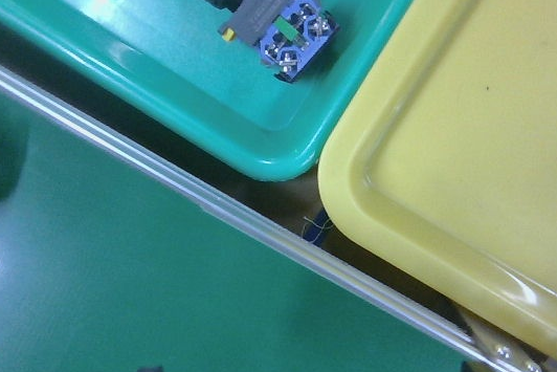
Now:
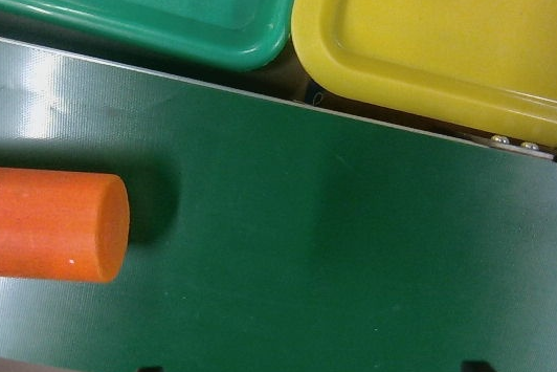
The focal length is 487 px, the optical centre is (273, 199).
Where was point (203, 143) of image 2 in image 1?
[184, 259]
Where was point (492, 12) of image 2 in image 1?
[538, 198]
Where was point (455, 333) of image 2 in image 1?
out of view
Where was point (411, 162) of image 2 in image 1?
[398, 352]
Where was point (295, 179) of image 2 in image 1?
[269, 327]
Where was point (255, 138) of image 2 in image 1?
[240, 273]
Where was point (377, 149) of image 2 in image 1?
[366, 326]
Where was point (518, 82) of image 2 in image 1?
[544, 276]
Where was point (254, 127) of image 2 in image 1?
[243, 261]
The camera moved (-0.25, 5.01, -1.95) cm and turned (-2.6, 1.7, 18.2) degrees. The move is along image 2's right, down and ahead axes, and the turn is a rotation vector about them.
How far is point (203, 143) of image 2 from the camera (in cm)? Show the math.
Same point in image 1: (184, 259)
Lens distortion: small
Without the rotation = (184, 259) rotated by (2.6, -1.7, -18.2) degrees = (190, 264)
Parallax in y = 264 - 143 = 121 px
Pixels from centre = 264 - 199 = 65 px
Depth = (focal length * move down - pixels from centre * move ahead) / parallax = (487 * 5.01 - 65 * (-1.95)) / 121 = (2439.87 - (-126.75)) / 121 = 2566.62 / 121 = 21.2 cm
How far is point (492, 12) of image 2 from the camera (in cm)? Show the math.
Same point in image 1: (538, 198)
Lens distortion: small
Without the rotation = (538, 198) rotated by (2.6, -1.7, -18.2) degrees = (504, 97)
Parallax in y = 97 - 12 = 85 px
Pixels from centre = 97 - 199 = -102 px
Depth = (focal length * move down - pixels from centre * move ahead) / parallax = (487 * 5.01 - (-102) * (-1.95)) / 85 = (2439.87 - 198.9) / 85 = 2240.97 / 85 = 26.4 cm
